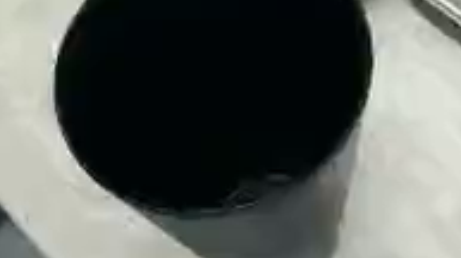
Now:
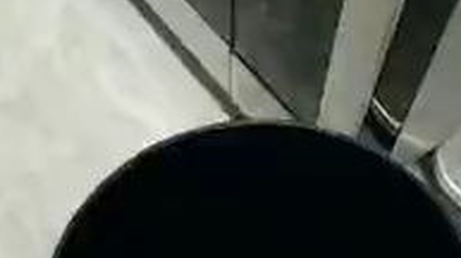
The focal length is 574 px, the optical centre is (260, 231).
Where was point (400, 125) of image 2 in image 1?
out of view
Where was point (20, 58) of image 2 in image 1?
out of view
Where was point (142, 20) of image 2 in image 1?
out of view
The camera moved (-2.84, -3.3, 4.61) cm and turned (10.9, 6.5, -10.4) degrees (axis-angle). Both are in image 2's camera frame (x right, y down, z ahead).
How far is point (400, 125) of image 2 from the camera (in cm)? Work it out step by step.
In image 1: out of view, so can't triangulate
Depth ≈ 24.9 cm
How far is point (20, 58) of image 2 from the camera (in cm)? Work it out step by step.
In image 1: out of view, so can't triangulate
Depth ≈ 36.6 cm
